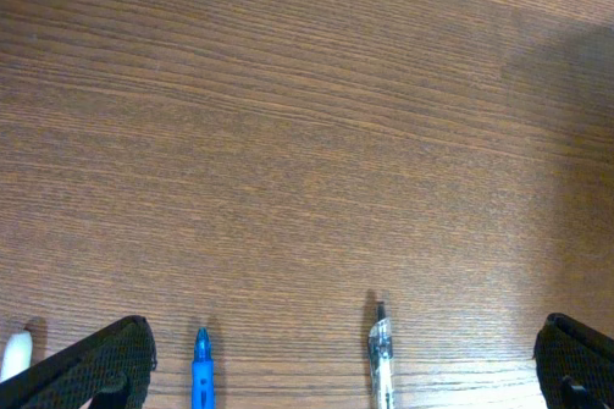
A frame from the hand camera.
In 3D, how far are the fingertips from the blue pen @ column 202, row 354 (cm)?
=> 15.3 centimetres
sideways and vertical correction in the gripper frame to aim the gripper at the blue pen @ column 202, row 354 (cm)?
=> left: 8.1 centimetres; down: 10.0 centimetres
